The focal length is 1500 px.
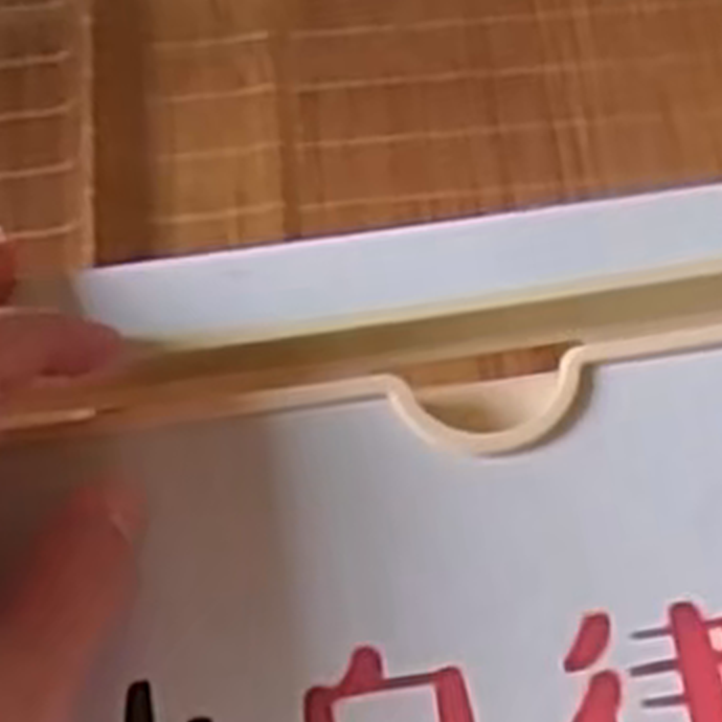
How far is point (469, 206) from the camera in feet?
4.48

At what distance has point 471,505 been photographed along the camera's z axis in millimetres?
326

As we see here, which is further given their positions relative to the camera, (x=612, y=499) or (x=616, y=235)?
(x=616, y=235)

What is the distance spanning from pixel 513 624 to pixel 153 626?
0.251 feet

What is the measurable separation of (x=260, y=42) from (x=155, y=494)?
1.23 meters

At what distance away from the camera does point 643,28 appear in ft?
4.88

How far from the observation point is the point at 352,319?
0.36m

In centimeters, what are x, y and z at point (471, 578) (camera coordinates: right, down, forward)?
(2.4, 4.6, 31.8)

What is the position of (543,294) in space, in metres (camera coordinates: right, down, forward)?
(0.044, -0.016, 0.360)

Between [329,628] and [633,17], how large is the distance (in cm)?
127.7

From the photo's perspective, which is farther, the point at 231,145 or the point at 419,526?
the point at 231,145

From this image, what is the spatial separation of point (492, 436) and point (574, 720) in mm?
67

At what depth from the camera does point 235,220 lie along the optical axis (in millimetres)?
1380

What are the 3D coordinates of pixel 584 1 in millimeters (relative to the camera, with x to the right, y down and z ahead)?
(225, -361, 1514)

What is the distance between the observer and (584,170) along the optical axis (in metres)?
1.39

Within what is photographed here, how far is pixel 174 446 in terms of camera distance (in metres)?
0.34

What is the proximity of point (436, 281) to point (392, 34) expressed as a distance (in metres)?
1.19

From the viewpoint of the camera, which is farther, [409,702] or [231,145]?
[231,145]

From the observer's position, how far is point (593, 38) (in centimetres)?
148.6

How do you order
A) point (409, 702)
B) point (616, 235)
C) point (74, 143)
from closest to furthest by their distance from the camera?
point (409, 702) < point (616, 235) < point (74, 143)

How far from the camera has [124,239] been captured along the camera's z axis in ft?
4.51

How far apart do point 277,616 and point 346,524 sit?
25 mm

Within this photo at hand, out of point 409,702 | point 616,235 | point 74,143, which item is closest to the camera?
point 409,702
